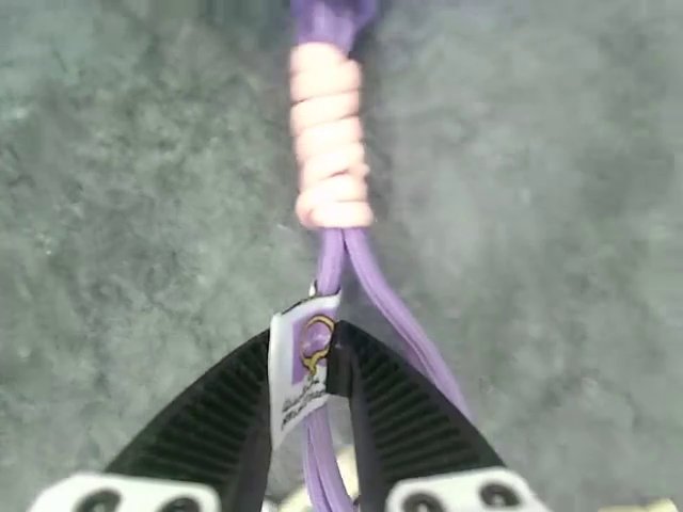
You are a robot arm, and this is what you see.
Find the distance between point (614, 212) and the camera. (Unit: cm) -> roughly 13.3 centimeters
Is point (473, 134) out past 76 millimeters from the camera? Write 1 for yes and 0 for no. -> 1
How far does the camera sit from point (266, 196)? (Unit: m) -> roughly 0.124 meters
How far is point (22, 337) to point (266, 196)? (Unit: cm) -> roughly 7.7 centimeters
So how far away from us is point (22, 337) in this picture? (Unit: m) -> roughly 0.131 meters
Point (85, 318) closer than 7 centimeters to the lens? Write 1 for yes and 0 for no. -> 0
